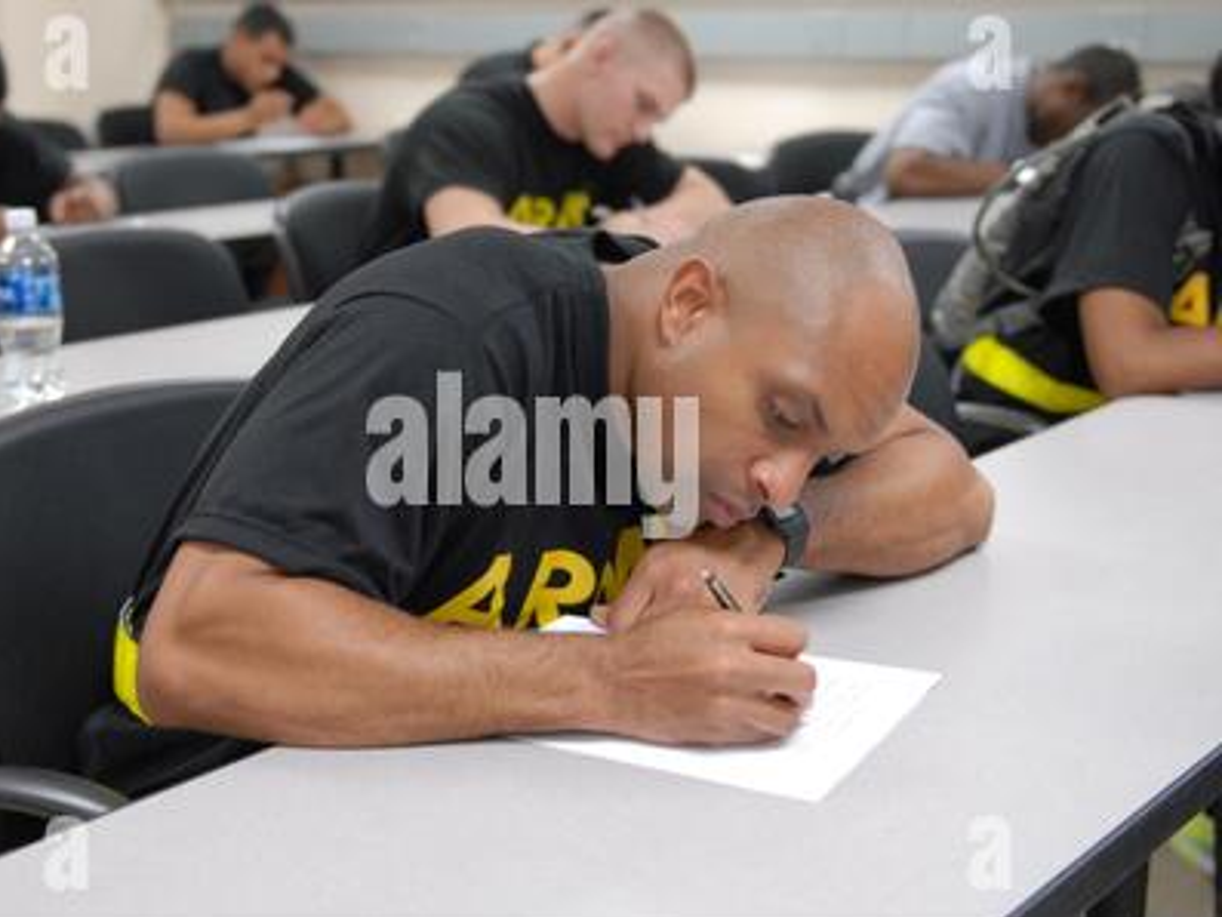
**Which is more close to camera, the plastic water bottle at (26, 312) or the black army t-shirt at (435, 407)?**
black army t-shirt

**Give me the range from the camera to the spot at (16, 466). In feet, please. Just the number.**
6.3

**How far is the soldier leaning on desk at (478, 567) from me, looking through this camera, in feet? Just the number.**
5.9

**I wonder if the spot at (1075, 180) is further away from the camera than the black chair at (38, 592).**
yep

